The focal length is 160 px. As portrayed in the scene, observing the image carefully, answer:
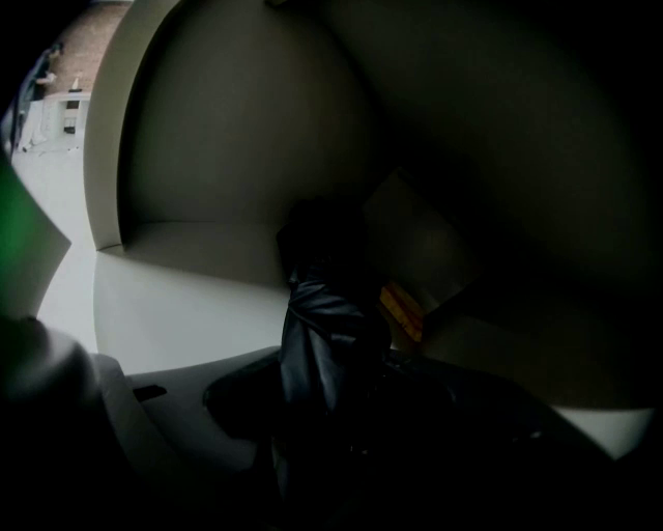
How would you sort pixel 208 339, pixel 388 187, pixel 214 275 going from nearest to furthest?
pixel 208 339
pixel 214 275
pixel 388 187

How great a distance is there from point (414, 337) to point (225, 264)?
0.283 m

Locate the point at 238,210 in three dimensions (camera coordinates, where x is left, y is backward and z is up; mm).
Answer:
(103, -153, 63)

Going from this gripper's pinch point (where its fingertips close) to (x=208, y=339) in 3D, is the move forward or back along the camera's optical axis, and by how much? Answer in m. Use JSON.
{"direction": "back", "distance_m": 0.031}

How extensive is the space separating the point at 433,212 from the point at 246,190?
32.6cm

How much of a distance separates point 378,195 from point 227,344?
356mm

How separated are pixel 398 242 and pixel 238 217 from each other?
29.4cm

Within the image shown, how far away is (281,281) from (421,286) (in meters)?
0.288

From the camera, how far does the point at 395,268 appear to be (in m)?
0.327

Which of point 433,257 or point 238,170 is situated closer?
point 238,170

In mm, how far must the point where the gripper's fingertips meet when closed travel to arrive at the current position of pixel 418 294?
282

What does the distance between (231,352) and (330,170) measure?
9.02 inches

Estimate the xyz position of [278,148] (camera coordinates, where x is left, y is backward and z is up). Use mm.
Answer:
(54, -130, 117)

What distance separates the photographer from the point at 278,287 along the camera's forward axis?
142 millimetres

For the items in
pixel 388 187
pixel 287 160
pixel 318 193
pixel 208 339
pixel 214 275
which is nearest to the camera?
pixel 208 339

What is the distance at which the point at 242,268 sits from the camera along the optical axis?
0.424 feet

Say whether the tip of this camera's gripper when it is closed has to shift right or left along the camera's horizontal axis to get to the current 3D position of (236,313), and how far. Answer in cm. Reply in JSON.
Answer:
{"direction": "left", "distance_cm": 6.1}

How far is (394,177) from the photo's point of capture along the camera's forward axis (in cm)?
30.0

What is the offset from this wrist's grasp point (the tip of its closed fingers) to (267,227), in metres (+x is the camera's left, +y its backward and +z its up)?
(0.078, -0.089, 0.105)

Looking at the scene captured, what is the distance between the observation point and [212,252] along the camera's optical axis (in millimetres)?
119

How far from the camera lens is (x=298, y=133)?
12.9cm

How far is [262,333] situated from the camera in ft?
0.338

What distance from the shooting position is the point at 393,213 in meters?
0.313

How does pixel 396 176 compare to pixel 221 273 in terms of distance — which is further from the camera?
pixel 396 176

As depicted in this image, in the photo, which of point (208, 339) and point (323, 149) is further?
point (323, 149)

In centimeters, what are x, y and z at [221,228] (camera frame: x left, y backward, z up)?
(11.8, -14.4, 4.0)

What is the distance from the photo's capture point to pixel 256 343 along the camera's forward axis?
0.311 feet
